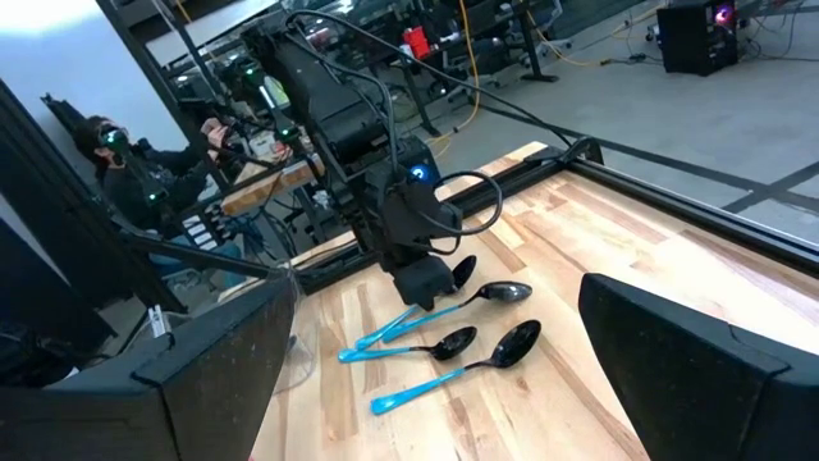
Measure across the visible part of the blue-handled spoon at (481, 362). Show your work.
Physical span ≈ 19.1 cm
Edges: (381, 414), (539, 333)
Apparent span = √((539 − 381)² + (414 − 333)²) = 178 px
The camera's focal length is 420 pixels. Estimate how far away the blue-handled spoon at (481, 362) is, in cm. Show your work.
Depth = focal length × physical span ÷ apparent span = 420 × 19.1 ÷ 178 = 45.1 cm
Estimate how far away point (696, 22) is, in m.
3.043
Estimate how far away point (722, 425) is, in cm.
6.6
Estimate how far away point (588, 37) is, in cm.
545.9
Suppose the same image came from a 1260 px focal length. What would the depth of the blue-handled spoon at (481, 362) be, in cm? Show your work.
Depth = focal length × physical span ÷ apparent span = 1260 × 19.1 ÷ 178 = 135.2 cm
